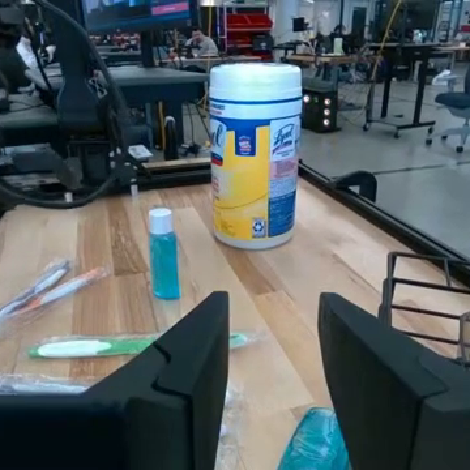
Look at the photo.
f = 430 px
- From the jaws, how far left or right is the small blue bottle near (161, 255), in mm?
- Left: 83 mm.
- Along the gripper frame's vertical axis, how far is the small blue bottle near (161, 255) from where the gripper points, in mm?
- Down: 110 mm.
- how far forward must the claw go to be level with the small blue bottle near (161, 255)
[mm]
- 291 mm.
